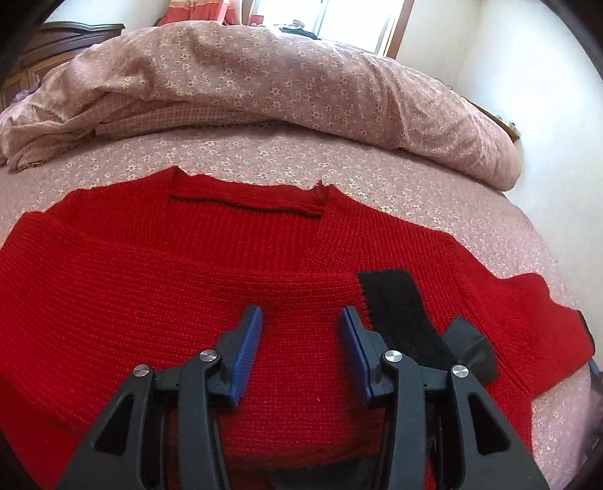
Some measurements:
**Question:** Work out how far pixel column 288, row 324 is from the camera's viewpoint.
(A) 118 mm
(B) 65 mm
**Answer:** A

**Question:** Work out how far pixel column 308, row 284 is from the camera's viewpoint.
(A) 69 mm
(B) 129 mm
**Answer:** B

**Question:** Work out how far pixel column 387, row 199 is from the camera's viewpoint.
(A) 409 mm
(B) 85 mm
(C) 143 mm
(D) 242 mm
**Answer:** D

**Question:** Work out how far pixel column 490, row 352 is from the camera's viewpoint.
(A) 153 mm
(B) 106 mm
**Answer:** B

**Question:** Work out how far pixel column 446, row 149 is from the camera's viewpoint.
(A) 355 mm
(B) 556 mm
**Answer:** A

**Question:** Work out how far pixel column 422, row 103 is from the camera's viewpoint.
(A) 1172 mm
(B) 751 mm
(C) 482 mm
(D) 309 mm
**Answer:** D

**Question:** Depth estimate for pixel column 340, row 351, please.
(A) 157 mm
(B) 109 mm
**Answer:** B

